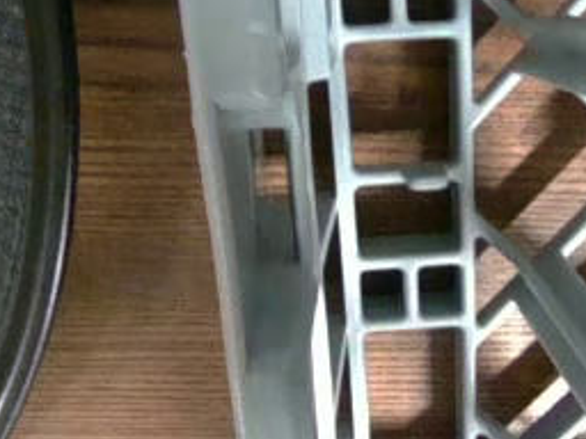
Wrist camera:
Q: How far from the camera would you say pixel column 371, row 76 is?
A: 174mm
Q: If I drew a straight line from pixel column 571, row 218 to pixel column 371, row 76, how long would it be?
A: 59mm
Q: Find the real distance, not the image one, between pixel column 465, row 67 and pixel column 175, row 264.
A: 87mm
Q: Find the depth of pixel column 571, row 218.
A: 176mm
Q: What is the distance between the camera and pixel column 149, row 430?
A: 208mm
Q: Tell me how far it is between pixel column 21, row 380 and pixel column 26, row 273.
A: 26mm
